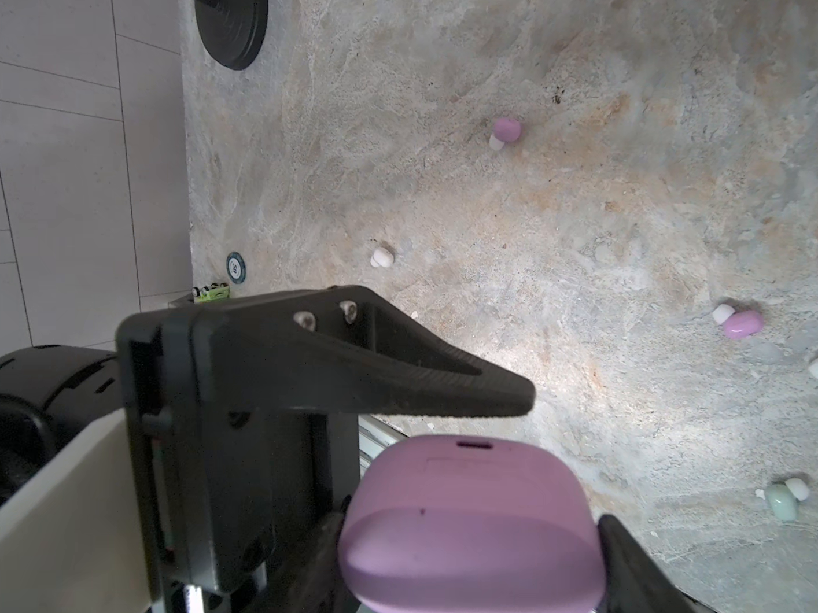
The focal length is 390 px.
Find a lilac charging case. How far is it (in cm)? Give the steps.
Location: (468, 539)
Edge pixels: (342, 528), (598, 541)
Apparent span = sqrt((598 - 342)^2 + (541 - 528)^2) = 256 px
Actual span: about 5.6 cm
Depth = focal length * actual span / apparent span = 390 * 5.6 / 256 = 8.5 cm
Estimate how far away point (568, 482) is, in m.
0.091
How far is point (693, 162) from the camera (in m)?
0.254
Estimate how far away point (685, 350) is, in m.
0.276
